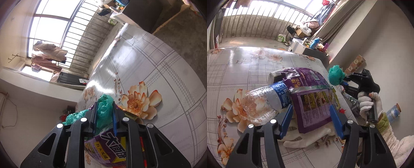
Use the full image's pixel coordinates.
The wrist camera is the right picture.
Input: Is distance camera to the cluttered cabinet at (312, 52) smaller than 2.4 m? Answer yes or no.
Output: yes
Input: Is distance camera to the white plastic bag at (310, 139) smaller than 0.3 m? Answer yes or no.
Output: yes
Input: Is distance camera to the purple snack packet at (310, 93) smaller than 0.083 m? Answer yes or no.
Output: no
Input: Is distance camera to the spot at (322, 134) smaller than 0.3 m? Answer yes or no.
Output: yes
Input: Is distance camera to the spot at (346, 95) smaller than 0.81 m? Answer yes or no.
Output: no
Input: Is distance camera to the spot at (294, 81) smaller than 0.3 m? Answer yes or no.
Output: yes
